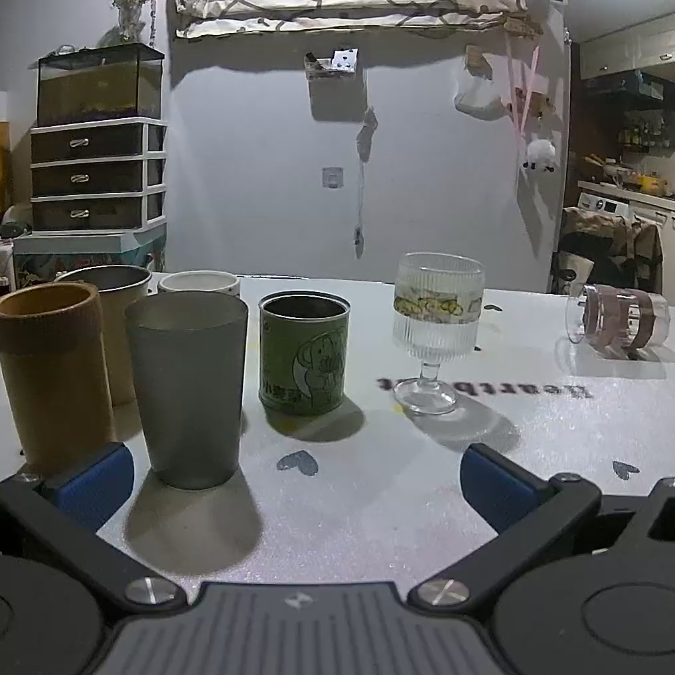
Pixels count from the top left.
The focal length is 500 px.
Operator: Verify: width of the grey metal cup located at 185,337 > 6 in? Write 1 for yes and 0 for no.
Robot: 0
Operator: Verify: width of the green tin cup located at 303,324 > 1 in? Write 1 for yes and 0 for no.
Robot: 1
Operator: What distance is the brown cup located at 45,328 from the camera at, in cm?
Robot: 24.9 cm
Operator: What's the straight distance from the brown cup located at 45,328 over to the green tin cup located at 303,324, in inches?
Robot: 7.3 in
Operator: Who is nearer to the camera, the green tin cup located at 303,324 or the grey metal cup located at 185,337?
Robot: the grey metal cup
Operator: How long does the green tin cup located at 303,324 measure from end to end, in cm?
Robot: 10.6 cm
